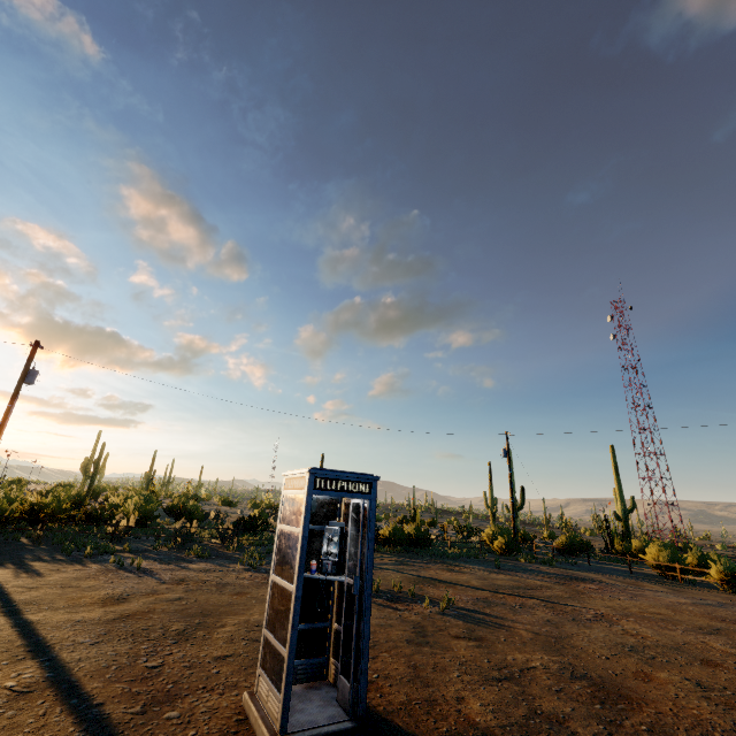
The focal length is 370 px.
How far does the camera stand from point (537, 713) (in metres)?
4.66

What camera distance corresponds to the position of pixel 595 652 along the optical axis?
7.16m

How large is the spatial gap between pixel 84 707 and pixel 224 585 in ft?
21.7

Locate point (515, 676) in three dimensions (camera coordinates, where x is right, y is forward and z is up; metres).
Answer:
(2.34, 5.82, -4.88)

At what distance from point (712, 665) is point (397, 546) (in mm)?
16996

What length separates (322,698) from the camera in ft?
14.3

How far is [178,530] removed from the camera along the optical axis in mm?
16609

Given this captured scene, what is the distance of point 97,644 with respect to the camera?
5723 millimetres

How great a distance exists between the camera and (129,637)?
6125 mm

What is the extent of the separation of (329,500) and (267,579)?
7.97 metres

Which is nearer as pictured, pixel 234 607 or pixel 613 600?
pixel 234 607

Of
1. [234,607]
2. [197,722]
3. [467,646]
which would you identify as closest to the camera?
[197,722]

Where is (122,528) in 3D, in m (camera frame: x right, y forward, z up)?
(-11.25, 16.86, -7.35)

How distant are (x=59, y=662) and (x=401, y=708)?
4.67 metres

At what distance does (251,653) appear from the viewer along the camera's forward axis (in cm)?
586

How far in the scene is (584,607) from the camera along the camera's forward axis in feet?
35.6

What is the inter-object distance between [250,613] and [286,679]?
16.7 feet

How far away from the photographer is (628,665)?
21.8ft

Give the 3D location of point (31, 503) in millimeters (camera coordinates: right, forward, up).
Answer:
(-16110, 17625, -6472)

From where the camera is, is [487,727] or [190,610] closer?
[487,727]

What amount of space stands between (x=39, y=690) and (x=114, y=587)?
5483 mm

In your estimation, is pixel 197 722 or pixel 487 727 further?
pixel 487 727

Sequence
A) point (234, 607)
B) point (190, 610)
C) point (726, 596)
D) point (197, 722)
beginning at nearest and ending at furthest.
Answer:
point (197, 722), point (190, 610), point (234, 607), point (726, 596)
